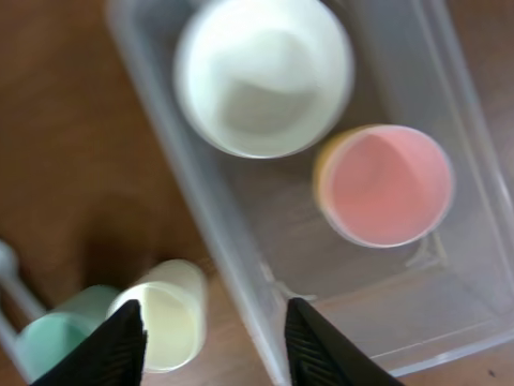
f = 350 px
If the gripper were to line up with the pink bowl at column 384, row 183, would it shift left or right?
right

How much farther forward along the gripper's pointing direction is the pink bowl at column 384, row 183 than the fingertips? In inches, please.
5.3 in

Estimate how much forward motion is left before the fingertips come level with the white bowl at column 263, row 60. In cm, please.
23.4 cm

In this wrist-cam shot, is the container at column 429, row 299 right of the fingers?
yes

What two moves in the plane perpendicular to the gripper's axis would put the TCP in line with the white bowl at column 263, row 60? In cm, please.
3.7 cm to the right, then 4.5 cm up

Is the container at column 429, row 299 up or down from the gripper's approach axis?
down

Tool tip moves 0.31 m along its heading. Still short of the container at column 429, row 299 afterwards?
no

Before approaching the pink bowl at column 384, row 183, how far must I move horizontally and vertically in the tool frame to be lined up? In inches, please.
4.2 in to the right, then 0.8 in down

